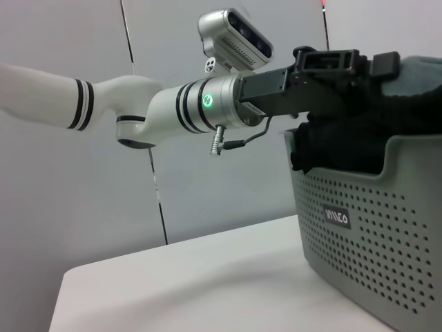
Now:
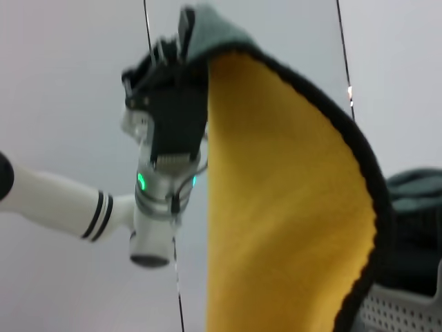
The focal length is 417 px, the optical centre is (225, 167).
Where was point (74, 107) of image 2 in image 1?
[36, 14]
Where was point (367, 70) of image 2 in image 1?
out of view
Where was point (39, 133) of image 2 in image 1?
[2, 43]
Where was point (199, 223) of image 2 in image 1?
hidden
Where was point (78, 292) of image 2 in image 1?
[61, 199]
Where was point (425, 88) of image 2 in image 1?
out of view
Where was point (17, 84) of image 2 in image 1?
out of view
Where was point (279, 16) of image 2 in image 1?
out of view
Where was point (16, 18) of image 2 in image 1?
out of view
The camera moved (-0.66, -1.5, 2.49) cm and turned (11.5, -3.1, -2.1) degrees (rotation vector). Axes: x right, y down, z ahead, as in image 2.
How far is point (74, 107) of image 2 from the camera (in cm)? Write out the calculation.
Same point in image 1: (36, 14)
Lens distortion: small
With the camera's turn undone = (36, 14) rotated by (-11.5, 3.1, 2.1) degrees = (75, 100)
Shift in y = 100 - 107 = -7 px, too small to triangulate
Depth ≈ 76.5 cm
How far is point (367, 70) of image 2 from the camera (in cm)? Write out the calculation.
Same point in image 1: out of view, so can't triangulate
Depth ≈ 83.5 cm
